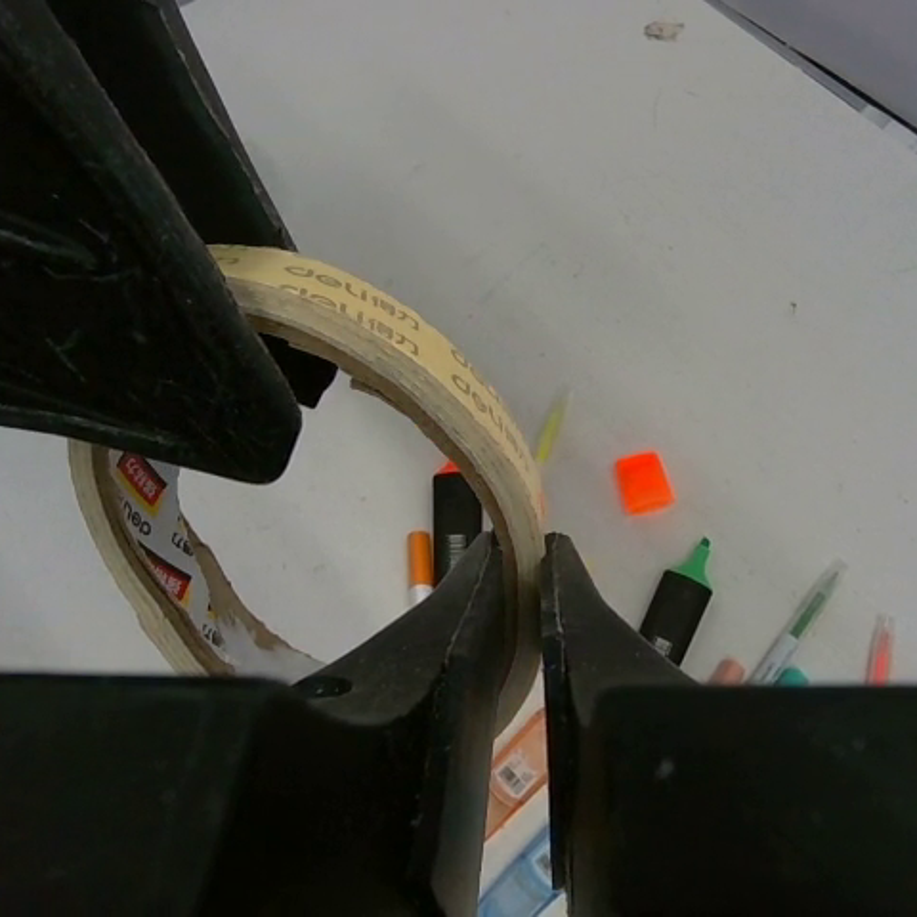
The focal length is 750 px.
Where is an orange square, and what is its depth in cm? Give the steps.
Position in the image: (642, 482)
Edges: (636, 453), (651, 511)
Apparent size = √((651 − 636)² + (511 − 453)²) = 60 px
Actual size ≈ 3.4 cm
Depth = focal length × actual size / apparent size = 750 × 3.4 / 60 = 42.5 cm
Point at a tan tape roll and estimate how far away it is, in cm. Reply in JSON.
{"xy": [302, 300], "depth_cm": 10.9}
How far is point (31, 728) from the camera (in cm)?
3.3
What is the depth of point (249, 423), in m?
0.10
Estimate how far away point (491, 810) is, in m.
0.35
